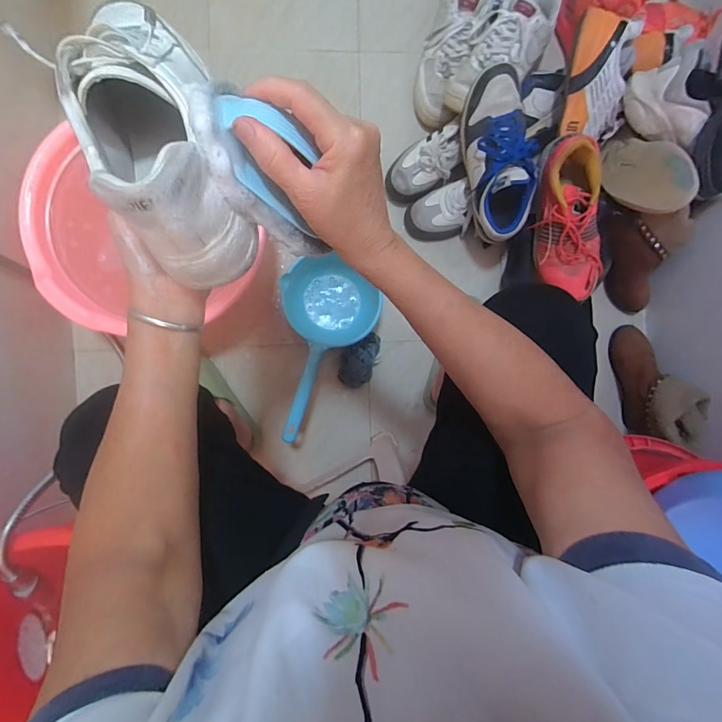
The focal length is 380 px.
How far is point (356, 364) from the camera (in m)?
0.771
